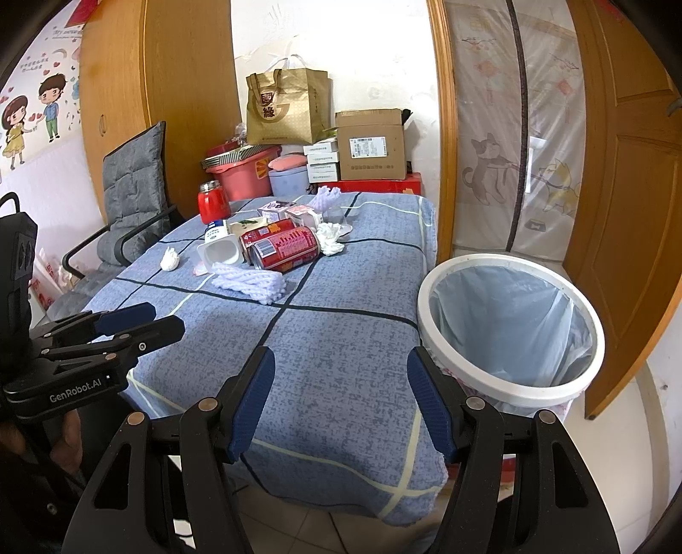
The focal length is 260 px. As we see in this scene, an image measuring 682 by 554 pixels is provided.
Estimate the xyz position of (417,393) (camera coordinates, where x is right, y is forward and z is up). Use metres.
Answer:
(0.033, 0.099, -0.045)

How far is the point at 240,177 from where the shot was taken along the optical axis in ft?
3.07

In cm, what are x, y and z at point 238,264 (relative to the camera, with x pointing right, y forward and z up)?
(-15.9, 39.5, 3.4)

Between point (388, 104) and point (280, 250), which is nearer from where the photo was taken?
point (280, 250)

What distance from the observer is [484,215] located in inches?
48.82

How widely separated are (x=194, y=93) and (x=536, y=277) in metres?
1.28

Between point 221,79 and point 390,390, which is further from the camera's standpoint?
point 221,79

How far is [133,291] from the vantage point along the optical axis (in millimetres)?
368

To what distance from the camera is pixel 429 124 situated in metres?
0.85

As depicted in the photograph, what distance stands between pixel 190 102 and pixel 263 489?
49.29 inches

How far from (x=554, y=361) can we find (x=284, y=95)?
1.04 meters

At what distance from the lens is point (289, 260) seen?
0.34 meters

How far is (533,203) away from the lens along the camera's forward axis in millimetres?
1076

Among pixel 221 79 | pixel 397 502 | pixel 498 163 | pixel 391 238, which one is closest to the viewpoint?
pixel 397 502

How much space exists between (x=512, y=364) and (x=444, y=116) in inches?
36.45

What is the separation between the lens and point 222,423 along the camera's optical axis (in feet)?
0.22

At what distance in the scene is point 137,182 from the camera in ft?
1.96

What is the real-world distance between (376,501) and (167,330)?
21.3 cm

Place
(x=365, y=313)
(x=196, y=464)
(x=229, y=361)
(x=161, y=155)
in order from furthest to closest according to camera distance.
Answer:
1. (x=161, y=155)
2. (x=365, y=313)
3. (x=229, y=361)
4. (x=196, y=464)

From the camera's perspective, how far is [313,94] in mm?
770

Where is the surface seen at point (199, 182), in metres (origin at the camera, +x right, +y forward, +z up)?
(-0.589, 0.932, 0.438)

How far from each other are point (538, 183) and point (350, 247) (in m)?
1.29

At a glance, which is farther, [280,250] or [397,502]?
[280,250]
